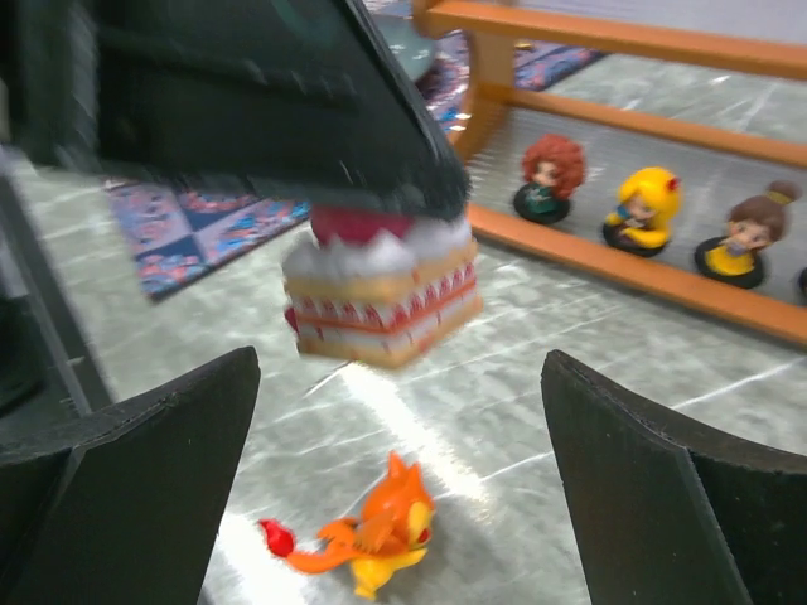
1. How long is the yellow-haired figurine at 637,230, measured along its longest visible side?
Somewhere around 60 mm.
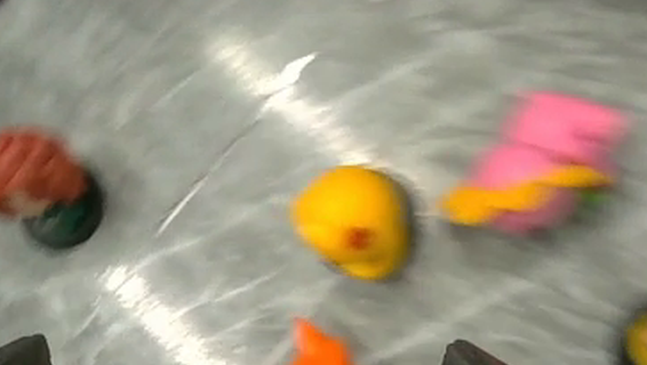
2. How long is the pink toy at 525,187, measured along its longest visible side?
Somewhere around 56 mm.
